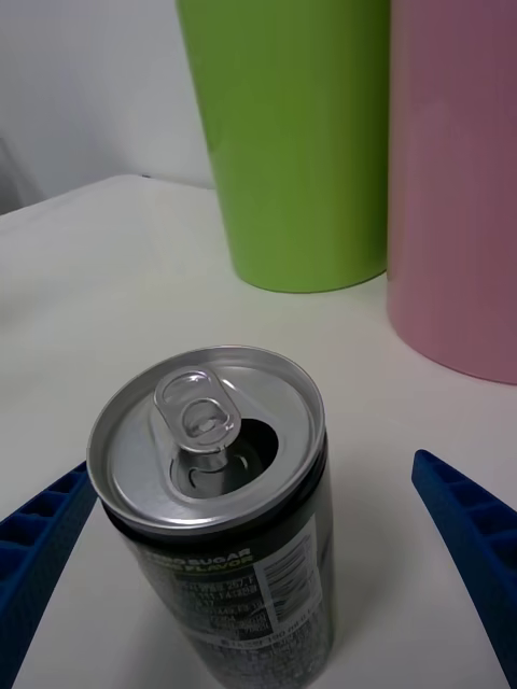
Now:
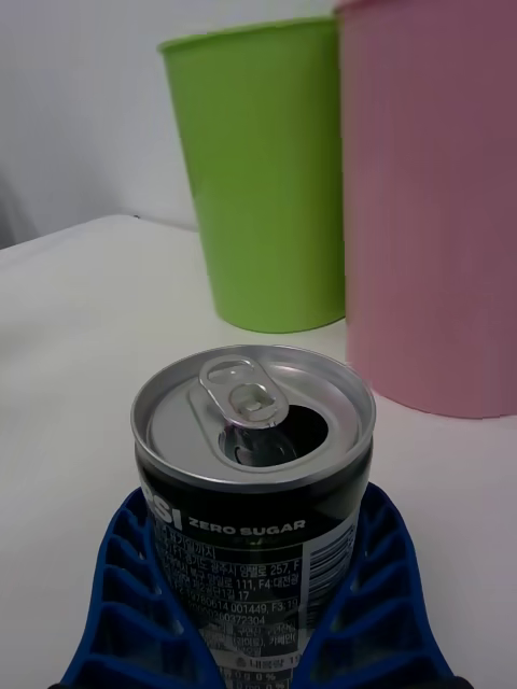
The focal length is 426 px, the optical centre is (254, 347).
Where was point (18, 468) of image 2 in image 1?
[13, 452]
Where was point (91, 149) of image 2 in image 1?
[94, 102]
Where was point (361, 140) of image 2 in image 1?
[428, 21]
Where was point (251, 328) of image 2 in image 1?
[276, 289]
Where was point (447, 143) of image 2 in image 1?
out of view
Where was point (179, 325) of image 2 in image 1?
[194, 288]
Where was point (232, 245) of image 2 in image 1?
[253, 190]
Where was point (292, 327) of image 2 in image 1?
[323, 287]
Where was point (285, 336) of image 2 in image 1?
[316, 297]
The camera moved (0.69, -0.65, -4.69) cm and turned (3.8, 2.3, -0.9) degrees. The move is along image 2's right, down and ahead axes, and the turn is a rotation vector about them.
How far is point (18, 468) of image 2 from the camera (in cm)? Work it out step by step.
In image 1: (13, 452)
Lens distortion: small
Without the rotation = (13, 452) rotated by (-3.8, -2.3, 0.9) degrees = (-17, 481)
Disparity in x = -17 - 18 = -35 px
Pixels from centre = -17 - 254 = -271 px
Depth = (focal length * move right - pixels from centre * move ahead) / disparity = (426 * 0.69 - (-271) * (-4.69)) / (-35) = (293.94 - 1270.99) / (-35) = -977.05 / (-35) = 27.9 cm
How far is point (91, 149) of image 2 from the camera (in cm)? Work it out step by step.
In image 1: (94, 102)
Lens distortion: small
Without the rotation = (94, 102) rotated by (-3.8, -2.3, 0.9) degrees = (84, 132)
Disparity in y = 132 - 149 = -17 px
Pixels from centre = 132 - 347 = -215 px
Depth = (focal length * move down - pixels from centre * move ahead) / disparity = (426 * (-0.65) - (-215) * (-4.69)) / (-17) = (-276.9 - 1008.35) / (-17) = -1285.25 / (-17) = 75.6 cm
